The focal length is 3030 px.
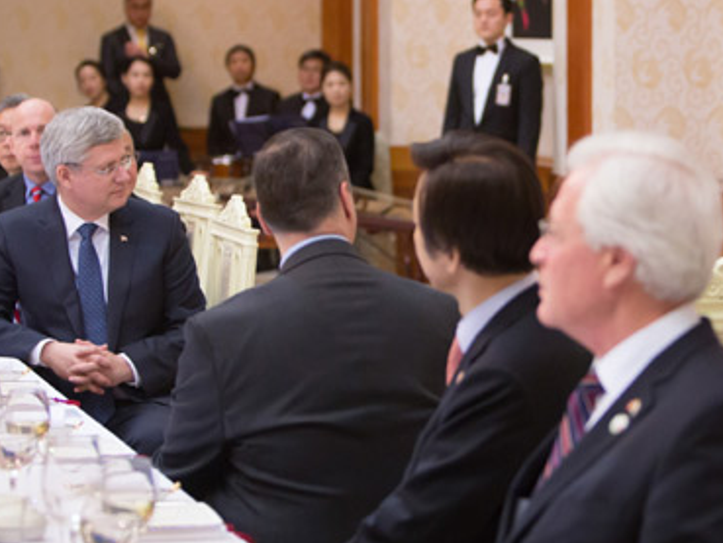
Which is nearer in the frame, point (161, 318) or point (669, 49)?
point (161, 318)

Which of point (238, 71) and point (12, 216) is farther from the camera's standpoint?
point (238, 71)

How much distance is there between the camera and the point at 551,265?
12.7 ft

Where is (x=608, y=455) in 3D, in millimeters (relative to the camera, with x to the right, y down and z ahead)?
(301, 225, 3692)

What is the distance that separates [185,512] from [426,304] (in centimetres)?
80

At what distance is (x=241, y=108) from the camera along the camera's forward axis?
23.5 m

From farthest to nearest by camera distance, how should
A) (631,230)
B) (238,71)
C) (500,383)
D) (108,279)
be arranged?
(238,71)
(108,279)
(500,383)
(631,230)

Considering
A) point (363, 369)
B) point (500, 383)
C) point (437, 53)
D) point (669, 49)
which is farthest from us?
point (437, 53)

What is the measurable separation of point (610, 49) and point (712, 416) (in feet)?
34.7

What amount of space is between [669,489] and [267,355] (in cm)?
184

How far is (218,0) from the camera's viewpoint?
26705 mm

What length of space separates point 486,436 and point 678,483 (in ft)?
3.34

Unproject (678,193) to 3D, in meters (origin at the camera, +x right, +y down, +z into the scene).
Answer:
(0.39, -0.10, 3.72)

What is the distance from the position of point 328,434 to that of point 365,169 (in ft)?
46.7

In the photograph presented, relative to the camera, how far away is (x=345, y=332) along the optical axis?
5303 millimetres

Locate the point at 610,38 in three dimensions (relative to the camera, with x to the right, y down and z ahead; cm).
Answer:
(115, -108, 1400)

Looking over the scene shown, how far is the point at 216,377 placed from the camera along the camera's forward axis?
5301 millimetres

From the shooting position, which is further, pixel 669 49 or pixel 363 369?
pixel 669 49

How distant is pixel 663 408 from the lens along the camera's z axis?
12.0ft

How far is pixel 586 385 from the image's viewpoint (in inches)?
160

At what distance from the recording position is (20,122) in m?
10.2

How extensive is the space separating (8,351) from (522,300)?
3.53 m

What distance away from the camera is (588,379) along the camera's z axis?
4.08 meters
